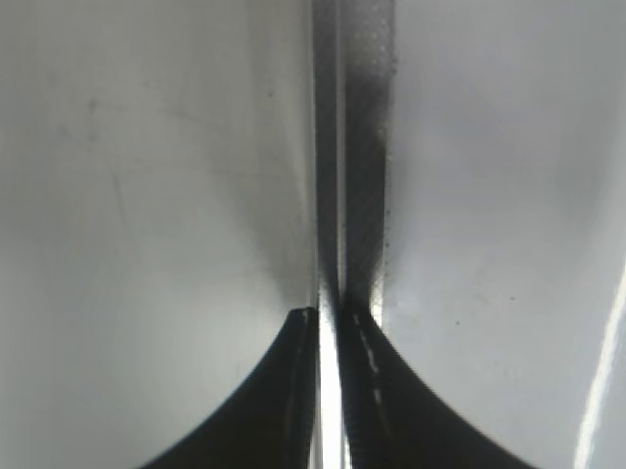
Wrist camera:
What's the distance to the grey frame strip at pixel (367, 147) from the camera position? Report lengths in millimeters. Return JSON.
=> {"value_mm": 110}
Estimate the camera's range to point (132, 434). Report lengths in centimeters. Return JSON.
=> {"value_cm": 13.8}
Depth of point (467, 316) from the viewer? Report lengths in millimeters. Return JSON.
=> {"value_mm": 127}
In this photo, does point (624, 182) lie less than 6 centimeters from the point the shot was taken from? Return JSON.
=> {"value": false}
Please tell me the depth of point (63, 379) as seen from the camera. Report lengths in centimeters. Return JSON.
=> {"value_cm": 13.1}
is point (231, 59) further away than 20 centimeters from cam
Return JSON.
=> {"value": false}
